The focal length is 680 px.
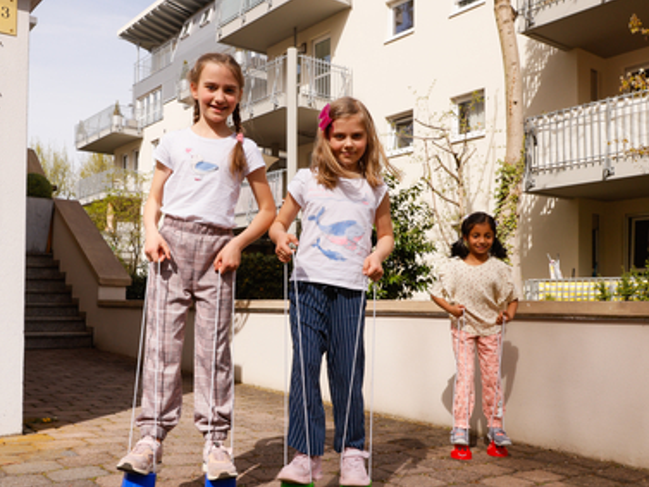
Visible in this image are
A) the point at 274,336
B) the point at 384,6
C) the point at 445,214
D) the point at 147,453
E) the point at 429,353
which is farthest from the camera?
the point at 384,6

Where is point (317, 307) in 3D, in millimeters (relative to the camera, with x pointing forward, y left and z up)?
(2936, 33, -278)

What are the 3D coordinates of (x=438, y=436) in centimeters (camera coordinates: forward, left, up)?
(487, -81, -139)

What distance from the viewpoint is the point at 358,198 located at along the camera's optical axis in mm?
3031

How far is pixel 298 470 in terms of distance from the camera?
105 inches

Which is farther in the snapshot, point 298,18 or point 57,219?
point 298,18

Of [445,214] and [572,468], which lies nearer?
[572,468]

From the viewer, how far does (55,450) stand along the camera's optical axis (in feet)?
12.9

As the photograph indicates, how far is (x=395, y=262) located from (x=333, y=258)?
510cm

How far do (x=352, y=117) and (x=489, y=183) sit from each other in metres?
10.9

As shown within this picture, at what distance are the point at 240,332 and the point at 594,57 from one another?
9103 millimetres

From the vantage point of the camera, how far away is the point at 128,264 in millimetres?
19618

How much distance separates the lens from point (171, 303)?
2.87 m

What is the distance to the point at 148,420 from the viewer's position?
282cm

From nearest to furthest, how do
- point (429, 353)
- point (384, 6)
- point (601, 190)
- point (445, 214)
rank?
point (429, 353), point (601, 190), point (445, 214), point (384, 6)

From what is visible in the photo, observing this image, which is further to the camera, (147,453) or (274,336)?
(274,336)

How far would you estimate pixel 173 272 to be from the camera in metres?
2.87

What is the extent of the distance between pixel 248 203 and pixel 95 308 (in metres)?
7.81

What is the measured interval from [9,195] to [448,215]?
34.3 ft

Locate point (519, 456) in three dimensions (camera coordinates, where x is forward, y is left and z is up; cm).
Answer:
(428, -122, -134)

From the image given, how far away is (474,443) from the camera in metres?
4.71

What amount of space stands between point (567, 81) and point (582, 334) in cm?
959

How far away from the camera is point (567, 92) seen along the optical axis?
41.9 ft
